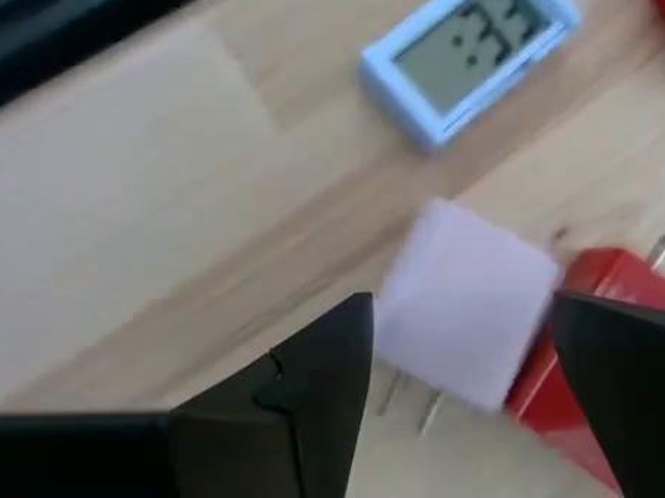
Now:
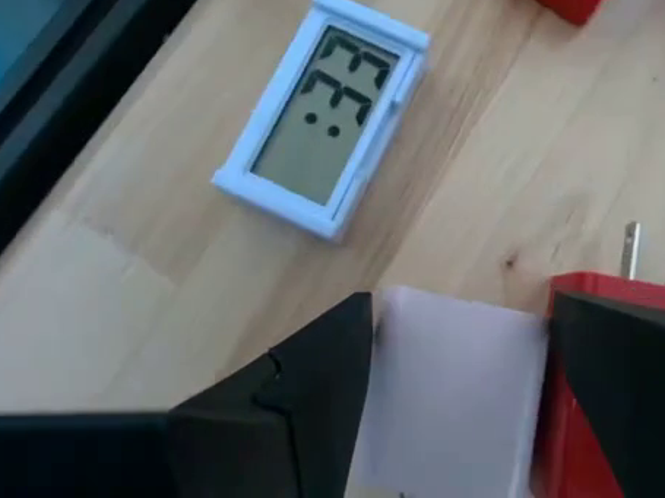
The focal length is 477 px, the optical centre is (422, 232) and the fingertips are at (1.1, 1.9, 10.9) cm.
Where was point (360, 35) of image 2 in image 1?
out of view
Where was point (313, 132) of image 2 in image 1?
[455, 53]
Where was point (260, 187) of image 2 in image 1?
[397, 77]
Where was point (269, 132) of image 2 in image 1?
[421, 35]
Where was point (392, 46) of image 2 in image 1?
[548, 10]
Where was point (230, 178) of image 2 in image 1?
[377, 58]
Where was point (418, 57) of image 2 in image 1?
[565, 31]
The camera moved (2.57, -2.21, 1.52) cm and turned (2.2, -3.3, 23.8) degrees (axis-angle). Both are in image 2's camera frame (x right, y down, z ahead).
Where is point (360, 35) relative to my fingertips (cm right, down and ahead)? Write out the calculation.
Match in image 1: out of view, so can't triangulate
Estimated depth: about 13.0 cm
Right of the camera = (x - centre x) * depth / focal length = (360 - 422) * 13.0 / 477 = -1.7 cm
Down from the camera = (y - centre y) * depth / focal length = (35 - 232) * 13.0 / 477 = -5.4 cm
Offset = (right, down, depth) - fingertips = (-1.7, -5.4, 13.0) - (1.1, 1.9, 10.9) = (-2.8, -7.3, 2.1) cm
Is that point where the fingertips would close? no
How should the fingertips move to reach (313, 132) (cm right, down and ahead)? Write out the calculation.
Match in image 1: (455, 53)
Lens distortion: small
Without the rotation = (455, 53) rotated by (-2.2, 3.3, -23.8) degrees = (411, 69)
Shift in x = 411 - 313 = 98 px
Pixels from centre = 411 - 422 = -11 px
Depth = (focal length * move right - pixels from centre * move ahead) / shift = (477 * 2.57 - (-11) * 1.52) / 98 = (1225.89 - (-16.72)) / 98 = 1242.61 / 98 = 12.7 cm
Right of the camera = (x - centre x) * depth / focal length = (313 - 422) * 12.7 / 477 = -2.9 cm
Down from the camera = (y - centre y) * depth / focal length = (132 - 232) * 12.7 / 477 = -2.7 cm
Offset = (right, down, depth) - fingertips = (-2.9, -2.7, 12.7) - (1.1, 1.9, 10.9) = (-4.0, -4.6, 1.8) cm
Is that point where the fingertips would close? no
